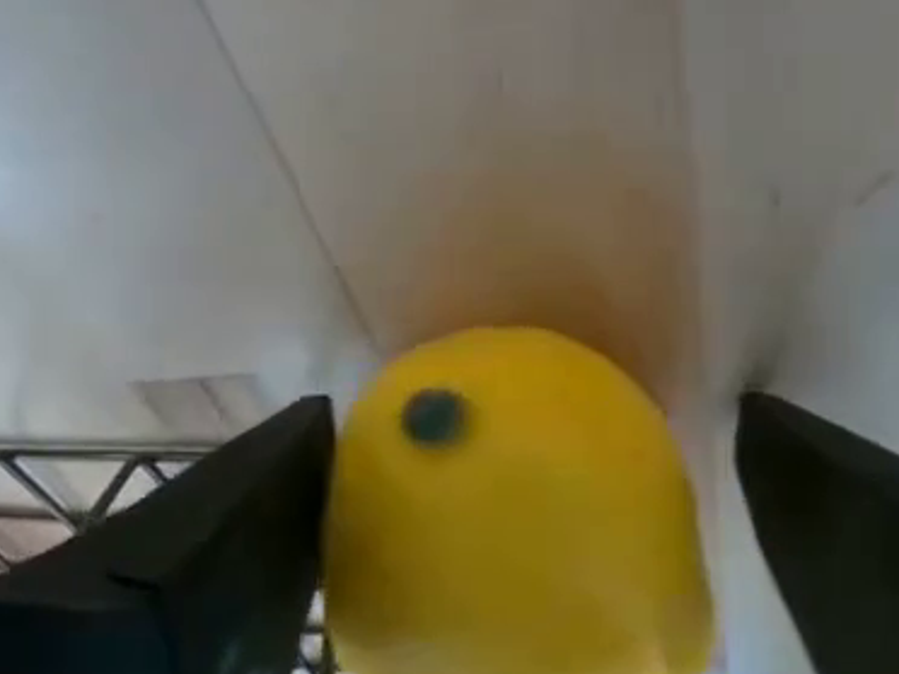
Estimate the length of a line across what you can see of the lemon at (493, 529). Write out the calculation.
Real size ≈ 4.2 cm
Opposite edges: (327, 529), (694, 529)
Size in the image = 694 − 327 = 367 px
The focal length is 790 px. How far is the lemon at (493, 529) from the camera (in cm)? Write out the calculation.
Distance from the camera = focal length × real size ÷ size in the image = 790 × 4.2 ÷ 367 = 9.0 cm
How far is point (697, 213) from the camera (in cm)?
8.9
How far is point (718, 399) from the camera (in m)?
0.113
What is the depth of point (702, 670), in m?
0.093
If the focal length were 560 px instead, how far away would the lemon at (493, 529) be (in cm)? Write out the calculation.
Distance from the camera = focal length × real size ÷ size in the image = 560 × 4.2 ÷ 367 = 6.4 cm
